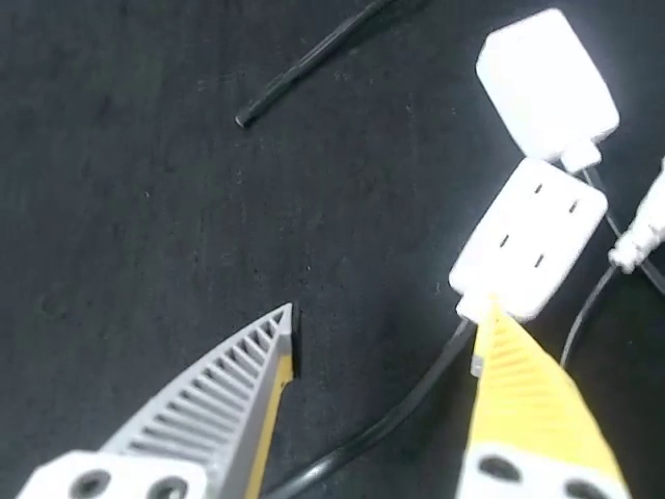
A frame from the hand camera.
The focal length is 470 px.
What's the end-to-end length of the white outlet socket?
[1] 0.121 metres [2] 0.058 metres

2

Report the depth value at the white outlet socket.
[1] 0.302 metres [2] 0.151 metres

2

